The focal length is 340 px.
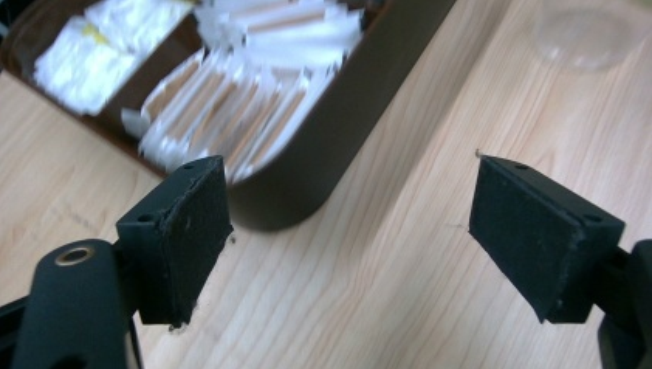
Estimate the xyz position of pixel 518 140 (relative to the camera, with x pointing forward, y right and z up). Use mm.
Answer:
(174, 100, 23)

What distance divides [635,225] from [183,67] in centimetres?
23.7

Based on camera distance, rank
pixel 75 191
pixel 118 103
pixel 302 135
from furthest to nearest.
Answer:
pixel 75 191, pixel 118 103, pixel 302 135

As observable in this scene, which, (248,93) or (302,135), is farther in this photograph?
(248,93)

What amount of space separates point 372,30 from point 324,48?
2.9cm

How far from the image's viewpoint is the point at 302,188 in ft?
0.529

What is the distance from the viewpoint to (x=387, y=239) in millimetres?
170

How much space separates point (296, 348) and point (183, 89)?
146 mm

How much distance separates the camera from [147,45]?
23.3 cm

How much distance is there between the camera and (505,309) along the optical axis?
0.477 ft

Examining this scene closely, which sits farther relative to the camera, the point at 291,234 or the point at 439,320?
the point at 291,234

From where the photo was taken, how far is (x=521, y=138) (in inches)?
6.86

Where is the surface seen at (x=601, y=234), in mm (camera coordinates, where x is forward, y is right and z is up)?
(65, 54, -10)

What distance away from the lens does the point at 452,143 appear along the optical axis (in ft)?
0.599

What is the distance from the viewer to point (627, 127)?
0.163 m

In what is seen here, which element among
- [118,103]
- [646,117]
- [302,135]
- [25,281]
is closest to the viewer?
[302,135]

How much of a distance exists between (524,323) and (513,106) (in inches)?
4.38

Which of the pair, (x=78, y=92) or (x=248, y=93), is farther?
(x=78, y=92)

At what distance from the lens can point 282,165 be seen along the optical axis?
0.139 meters

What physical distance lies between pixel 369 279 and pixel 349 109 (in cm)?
8.4

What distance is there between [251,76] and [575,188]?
166 mm

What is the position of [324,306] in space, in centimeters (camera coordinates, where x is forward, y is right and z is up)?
(16.4, -0.1, -6.0)

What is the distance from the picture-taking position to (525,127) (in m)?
0.176
